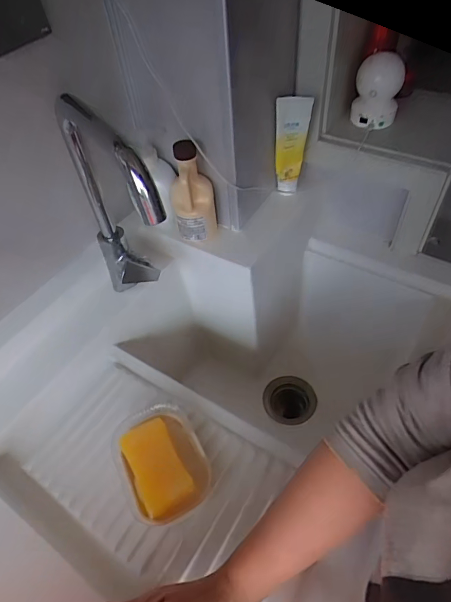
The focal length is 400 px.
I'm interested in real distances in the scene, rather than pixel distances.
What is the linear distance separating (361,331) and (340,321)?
0.160 feet

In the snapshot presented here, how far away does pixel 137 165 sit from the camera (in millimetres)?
375

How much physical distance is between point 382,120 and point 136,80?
445mm

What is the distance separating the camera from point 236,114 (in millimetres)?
643

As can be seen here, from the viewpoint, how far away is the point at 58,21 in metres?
0.58

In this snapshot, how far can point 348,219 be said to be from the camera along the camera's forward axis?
30.18 inches

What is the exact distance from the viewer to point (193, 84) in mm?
501

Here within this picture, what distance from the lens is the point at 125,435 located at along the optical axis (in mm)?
506

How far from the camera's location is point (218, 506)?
1.558 feet

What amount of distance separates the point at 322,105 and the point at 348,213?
0.20m

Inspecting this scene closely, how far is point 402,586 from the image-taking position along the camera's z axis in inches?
10.18

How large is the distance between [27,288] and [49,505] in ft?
1.03

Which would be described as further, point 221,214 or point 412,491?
point 221,214

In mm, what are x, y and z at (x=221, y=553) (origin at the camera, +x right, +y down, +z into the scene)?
(-4, 286, 453)

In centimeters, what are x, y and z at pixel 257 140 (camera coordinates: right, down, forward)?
(5.9, -30.1, 74.9)

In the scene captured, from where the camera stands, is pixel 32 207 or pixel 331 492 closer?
pixel 331 492

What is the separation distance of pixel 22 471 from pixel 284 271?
55.2cm

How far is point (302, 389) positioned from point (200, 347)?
24.8cm

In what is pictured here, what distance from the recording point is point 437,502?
0.26m

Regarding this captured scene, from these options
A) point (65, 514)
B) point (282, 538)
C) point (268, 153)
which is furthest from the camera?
point (268, 153)

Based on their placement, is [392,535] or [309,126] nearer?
[392,535]

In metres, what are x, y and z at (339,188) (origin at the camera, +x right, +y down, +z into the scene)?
(0.211, -0.207, 0.737)

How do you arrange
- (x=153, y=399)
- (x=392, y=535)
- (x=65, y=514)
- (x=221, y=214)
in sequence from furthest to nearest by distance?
(x=221, y=214)
(x=153, y=399)
(x=65, y=514)
(x=392, y=535)
